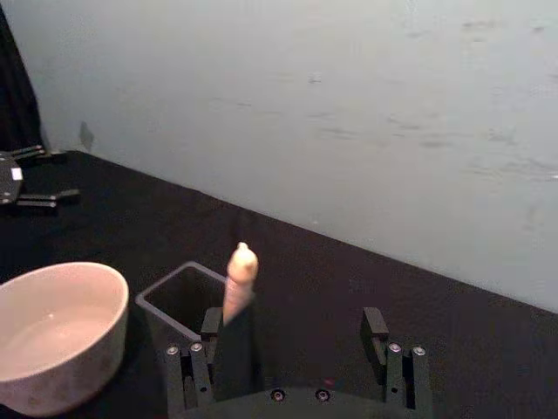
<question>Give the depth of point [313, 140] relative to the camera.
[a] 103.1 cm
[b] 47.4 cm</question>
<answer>b</answer>
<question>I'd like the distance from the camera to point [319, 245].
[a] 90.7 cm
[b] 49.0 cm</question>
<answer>b</answer>
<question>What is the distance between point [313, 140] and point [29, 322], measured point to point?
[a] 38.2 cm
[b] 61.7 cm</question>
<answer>a</answer>
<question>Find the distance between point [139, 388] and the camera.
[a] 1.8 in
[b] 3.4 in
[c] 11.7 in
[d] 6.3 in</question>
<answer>c</answer>
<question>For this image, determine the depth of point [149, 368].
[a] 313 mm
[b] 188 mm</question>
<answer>a</answer>
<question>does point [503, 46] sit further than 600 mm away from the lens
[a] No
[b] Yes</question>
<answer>a</answer>
